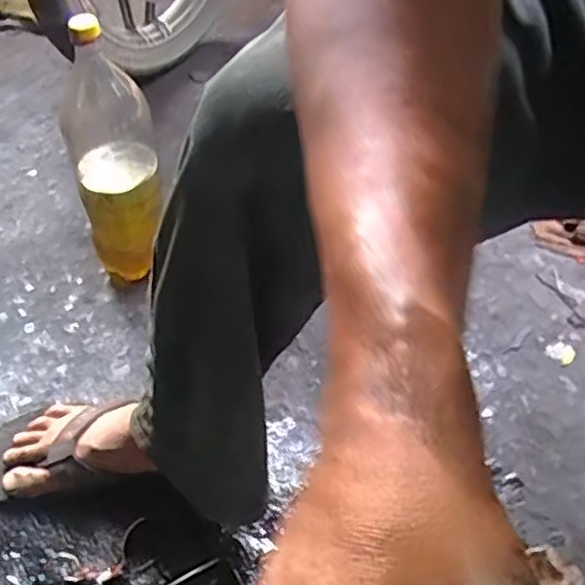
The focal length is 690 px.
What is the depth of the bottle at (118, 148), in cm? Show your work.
Edges: (72, 17), (146, 278)
True size ≈ 32.0 cm
Apparent size = √((146 - 72)² + (278 - 17)²) = 271 px
Depth = focal length × true size / apparent size = 690 × 32.0 / 271 = 81.5 cm
